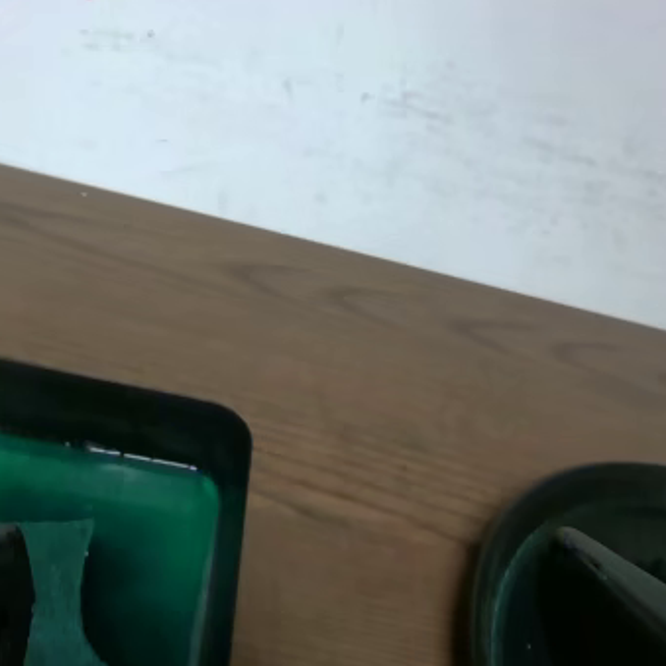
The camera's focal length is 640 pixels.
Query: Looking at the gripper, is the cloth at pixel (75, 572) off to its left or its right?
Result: left
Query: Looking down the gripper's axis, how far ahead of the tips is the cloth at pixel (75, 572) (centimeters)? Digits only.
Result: 10.4
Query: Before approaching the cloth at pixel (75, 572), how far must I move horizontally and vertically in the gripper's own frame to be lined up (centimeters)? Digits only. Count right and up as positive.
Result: (-7.8, -11.2)
